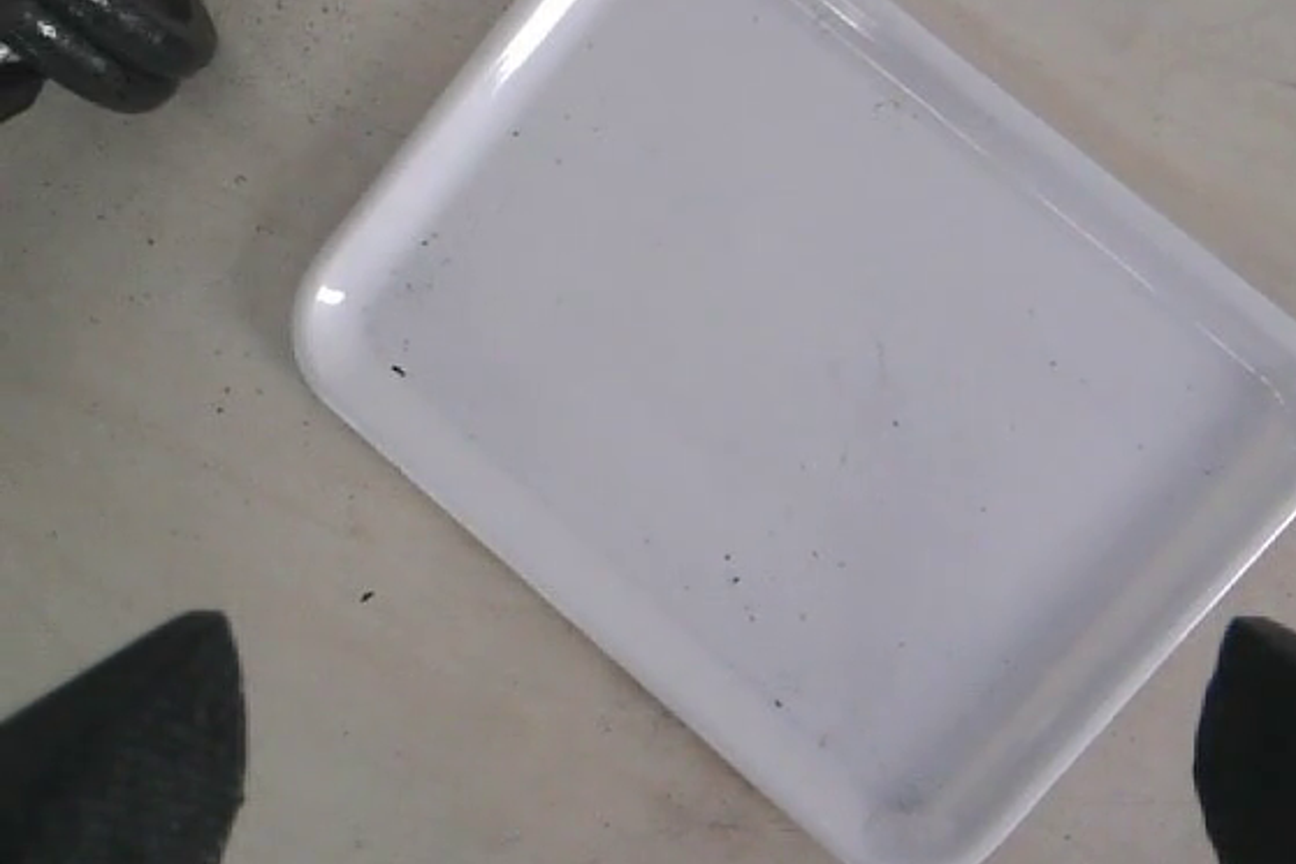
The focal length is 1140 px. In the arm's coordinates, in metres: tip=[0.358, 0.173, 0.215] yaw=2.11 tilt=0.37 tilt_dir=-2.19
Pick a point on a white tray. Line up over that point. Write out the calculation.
White tray: pixel (852, 408)
Going straight down, the gripper lands at: (838, 491)
Offset right in the image ≈ 0.003 m
Offset up in the image ≈ 0.024 m
Image right, in the arm's axes = (cos(yaw), sin(yaw)) = (cos(2.11), sin(2.11)) = (-0.513, 0.858)
Image up, in the arm's axes = (-sin(yaw), cos(yaw)) = (-0.858, -0.513)
Move = offset right * image right + offset up * image up = 0.003 * (-0.513, 0.858) + 0.024 * (-0.858, -0.513) = (-0.022, -0.010) m
Target = tip + move = (0.358, 0.173) + (-0.022, -0.010) = (0.336, 0.163) m
Length of the move = sqrt((-0.022)^2 + (-0.010)^2) = 0.024 m
Lined up already (within 0.02 m)? 0.024 >= 0.02, so no
